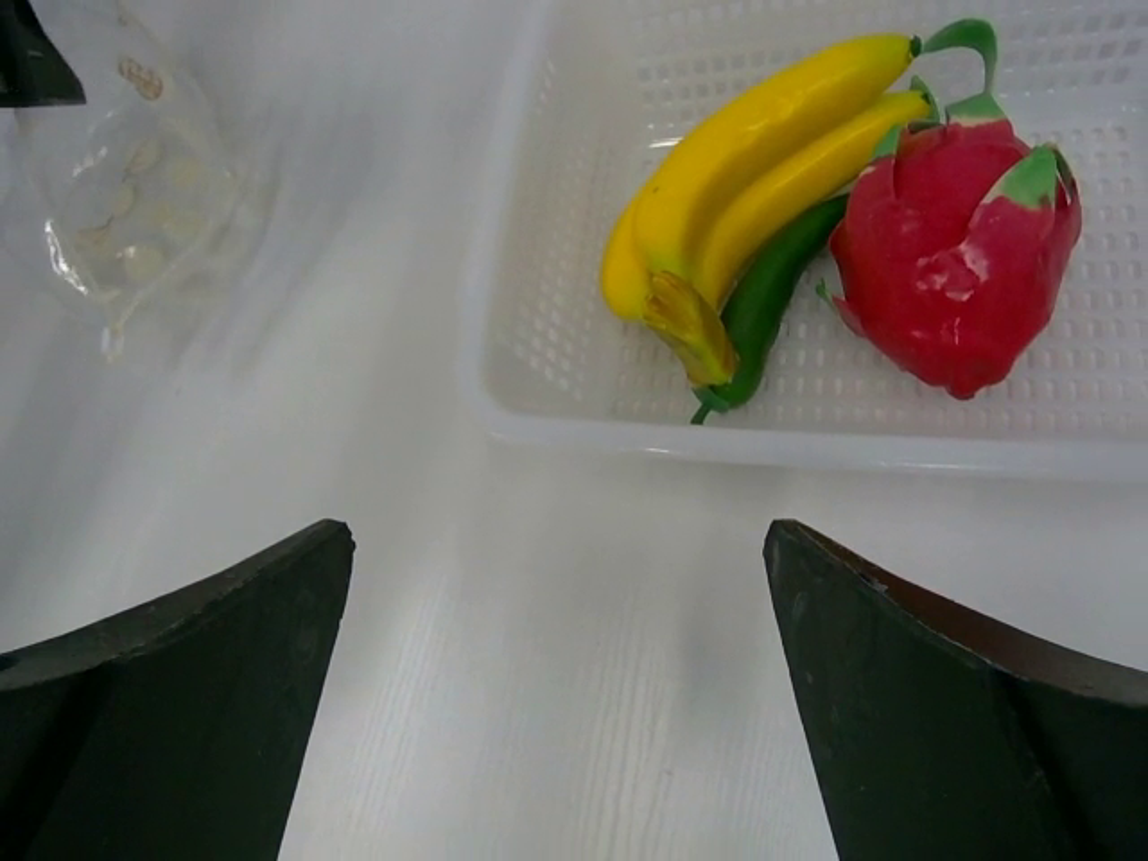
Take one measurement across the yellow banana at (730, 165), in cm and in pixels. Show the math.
Actual size: about 14.4 cm
Edge pixels: (642, 250), (866, 36)
Size in the image = sqrt((866 - 642)^2 + (250 - 36)^2) = 310 px
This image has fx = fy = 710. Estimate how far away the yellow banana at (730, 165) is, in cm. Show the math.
Depth = focal length * actual size / size in the image = 710 * 14.4 / 310 = 33.0 cm
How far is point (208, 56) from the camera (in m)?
0.60
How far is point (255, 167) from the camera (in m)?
0.54
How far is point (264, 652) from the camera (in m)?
0.11
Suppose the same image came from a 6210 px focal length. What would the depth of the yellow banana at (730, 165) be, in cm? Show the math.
Depth = focal length * actual size / size in the image = 6210 * 14.4 / 310 = 288.5 cm
